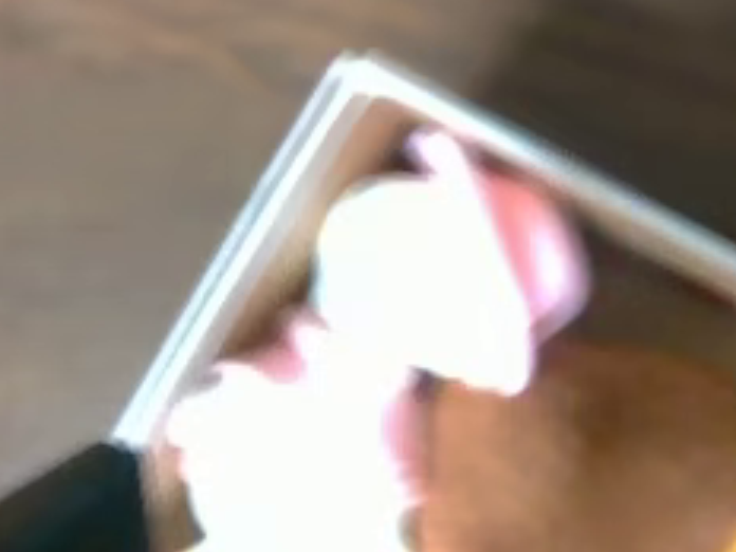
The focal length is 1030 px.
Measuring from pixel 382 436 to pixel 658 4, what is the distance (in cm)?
15.1

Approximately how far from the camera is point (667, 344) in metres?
0.278

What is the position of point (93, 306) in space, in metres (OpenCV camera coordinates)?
(-0.078, 0.008, 0.320)

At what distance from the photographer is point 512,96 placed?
0.293m

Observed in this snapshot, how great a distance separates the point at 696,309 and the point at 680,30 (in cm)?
8.0

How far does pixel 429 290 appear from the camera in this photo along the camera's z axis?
21.7 centimetres

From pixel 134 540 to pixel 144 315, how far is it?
0.725ft

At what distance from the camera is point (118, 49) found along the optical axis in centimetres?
32.2

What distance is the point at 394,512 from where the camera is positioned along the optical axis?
0.221 meters

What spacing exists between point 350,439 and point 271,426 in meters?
0.017

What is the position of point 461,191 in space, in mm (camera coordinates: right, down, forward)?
(20, -17, 212)

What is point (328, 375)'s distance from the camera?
0.733 feet

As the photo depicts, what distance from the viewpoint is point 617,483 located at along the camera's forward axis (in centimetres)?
21.1

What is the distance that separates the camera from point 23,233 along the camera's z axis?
1.071 feet

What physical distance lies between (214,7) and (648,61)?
0.132m

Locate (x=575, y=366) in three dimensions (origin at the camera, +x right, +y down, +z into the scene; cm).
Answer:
(4.7, 2.0, 22.8)

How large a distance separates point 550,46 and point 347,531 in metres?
0.148

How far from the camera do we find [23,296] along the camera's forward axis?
325mm
